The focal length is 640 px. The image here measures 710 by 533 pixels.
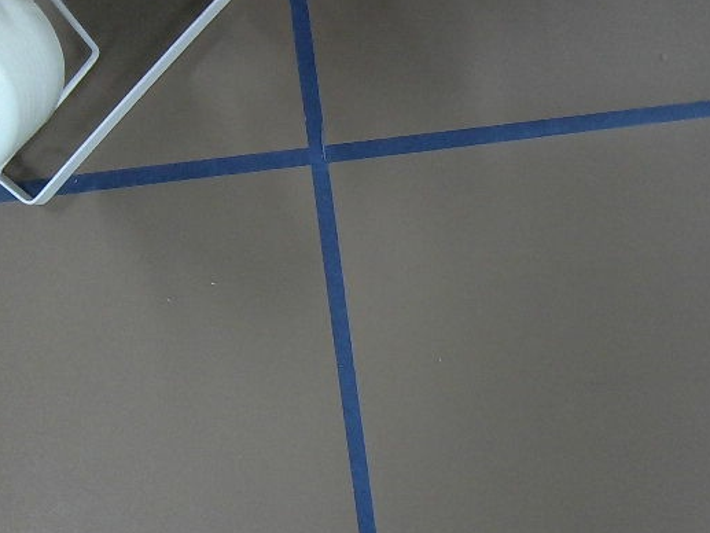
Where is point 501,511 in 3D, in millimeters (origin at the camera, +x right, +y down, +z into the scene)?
(85, 142, 371)

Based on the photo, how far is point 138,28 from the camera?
0.334 m

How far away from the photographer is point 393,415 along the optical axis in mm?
362

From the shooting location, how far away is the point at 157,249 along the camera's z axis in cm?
34.5

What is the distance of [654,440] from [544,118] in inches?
7.83

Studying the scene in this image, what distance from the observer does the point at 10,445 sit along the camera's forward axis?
0.347 metres

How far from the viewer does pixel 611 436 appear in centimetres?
37.3

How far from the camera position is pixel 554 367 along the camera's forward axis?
0.367 m

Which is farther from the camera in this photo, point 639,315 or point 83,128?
point 639,315

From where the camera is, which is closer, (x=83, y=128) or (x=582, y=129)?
(x=83, y=128)

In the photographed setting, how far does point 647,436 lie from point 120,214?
325mm

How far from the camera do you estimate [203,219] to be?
346 mm

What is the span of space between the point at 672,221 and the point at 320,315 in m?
0.210

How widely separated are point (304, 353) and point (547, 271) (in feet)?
0.477

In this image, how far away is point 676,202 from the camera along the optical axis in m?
0.365

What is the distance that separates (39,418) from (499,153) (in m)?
0.289

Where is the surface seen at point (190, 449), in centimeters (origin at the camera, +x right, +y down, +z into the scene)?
(-9.0, 10.1, 35.4)

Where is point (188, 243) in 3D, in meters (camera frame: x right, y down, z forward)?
(-0.090, -0.012, 0.346)

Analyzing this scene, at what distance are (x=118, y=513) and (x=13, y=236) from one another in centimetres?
16.0

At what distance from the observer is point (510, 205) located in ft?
1.176
